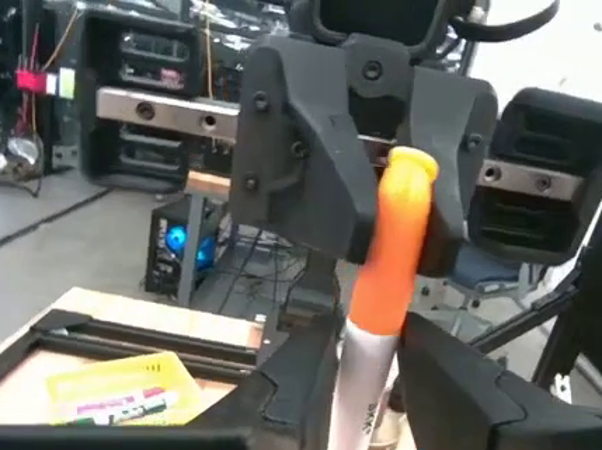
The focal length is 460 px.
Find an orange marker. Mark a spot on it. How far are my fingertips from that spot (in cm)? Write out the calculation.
Where the fingertips would meet: at (369, 336), depth ≈ 11.0 cm
Orange marker: at (385, 285), depth ≈ 9.2 cm
Forward = object depth - fingertip depth = 9.2 - 11.0 = -1.8 cm
Right of the fingertips ≈ 0.2 cm
Down from the fingertips ≈ -1.3 cm
Total distance = sqrt(forward^2 + right^2 + down^2) = sqrt((-1.8)^2 + 0.2^2 + (-1.3)^2) = 2.2 cm
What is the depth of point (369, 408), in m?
0.11
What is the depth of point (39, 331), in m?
0.63
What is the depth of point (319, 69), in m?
0.13
